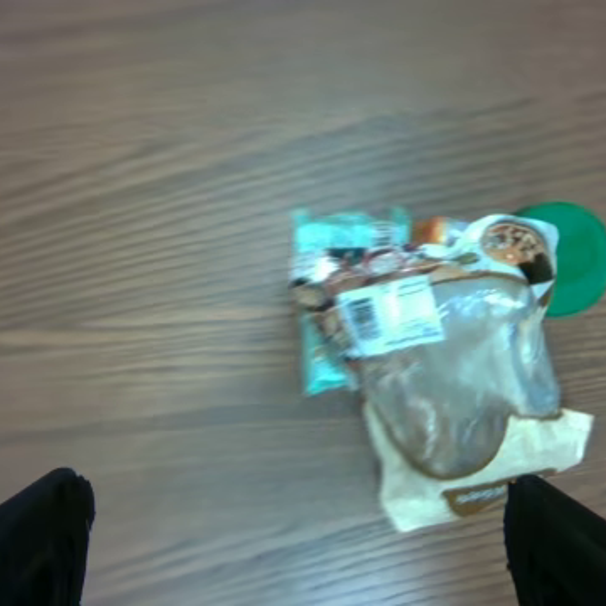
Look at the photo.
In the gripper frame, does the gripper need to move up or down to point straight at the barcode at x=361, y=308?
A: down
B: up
A
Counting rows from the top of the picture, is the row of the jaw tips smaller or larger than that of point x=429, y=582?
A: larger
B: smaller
B
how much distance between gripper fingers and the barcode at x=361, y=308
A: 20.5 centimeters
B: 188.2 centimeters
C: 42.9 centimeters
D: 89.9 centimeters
A
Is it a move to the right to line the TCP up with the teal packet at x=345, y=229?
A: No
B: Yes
B
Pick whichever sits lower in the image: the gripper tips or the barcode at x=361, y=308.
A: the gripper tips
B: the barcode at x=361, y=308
A
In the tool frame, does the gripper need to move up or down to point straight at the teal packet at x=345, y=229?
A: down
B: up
A
